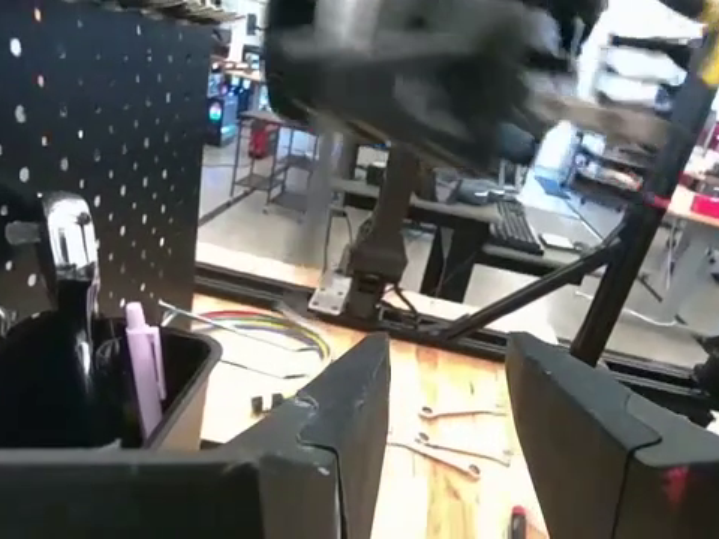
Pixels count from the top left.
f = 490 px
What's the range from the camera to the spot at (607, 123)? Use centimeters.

Approx. 15.9 cm

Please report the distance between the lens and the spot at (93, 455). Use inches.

Approx. 1.5 in

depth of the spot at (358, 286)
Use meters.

Approx. 0.765 m

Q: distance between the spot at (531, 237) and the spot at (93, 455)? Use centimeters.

Approx. 139.6 cm

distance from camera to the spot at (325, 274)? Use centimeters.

Approx. 86.5 cm

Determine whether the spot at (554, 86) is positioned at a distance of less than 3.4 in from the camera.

No

